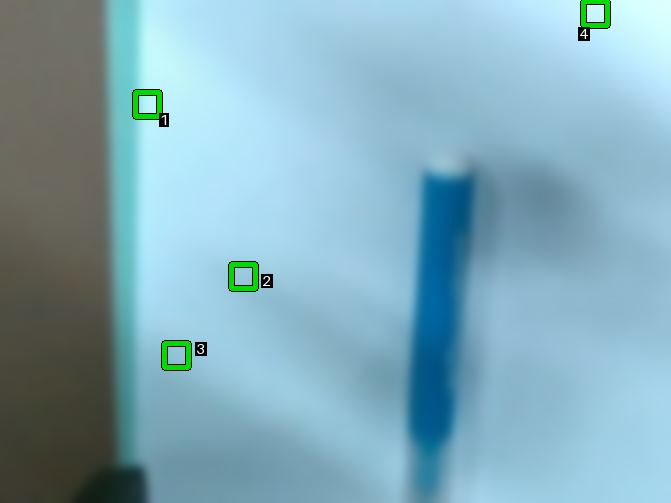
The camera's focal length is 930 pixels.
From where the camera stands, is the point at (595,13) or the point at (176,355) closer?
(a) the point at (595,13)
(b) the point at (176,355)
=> (a)
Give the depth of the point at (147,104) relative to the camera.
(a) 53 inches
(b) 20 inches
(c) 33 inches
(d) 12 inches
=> (d)
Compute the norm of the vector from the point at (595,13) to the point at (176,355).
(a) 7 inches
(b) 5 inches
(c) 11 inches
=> (a)
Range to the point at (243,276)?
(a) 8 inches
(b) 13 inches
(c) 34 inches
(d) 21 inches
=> (b)
